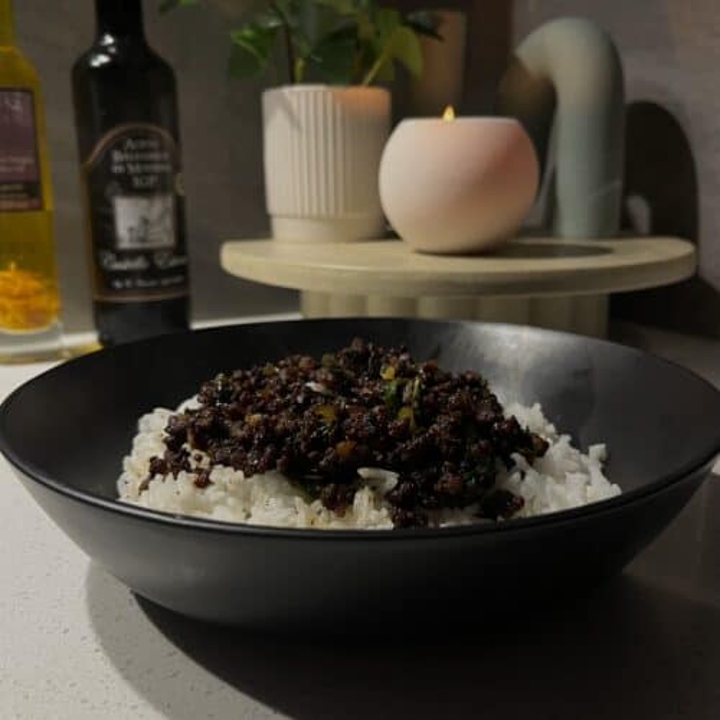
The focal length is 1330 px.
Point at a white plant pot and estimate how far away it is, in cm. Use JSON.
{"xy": [324, 160], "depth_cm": 82.9}
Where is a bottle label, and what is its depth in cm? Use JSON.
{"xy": [136, 215], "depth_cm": 79.3}
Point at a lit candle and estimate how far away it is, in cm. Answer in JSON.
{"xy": [458, 182], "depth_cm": 75.2}
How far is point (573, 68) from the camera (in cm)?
81.4
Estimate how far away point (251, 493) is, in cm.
52.8
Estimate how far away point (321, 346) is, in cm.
64.9
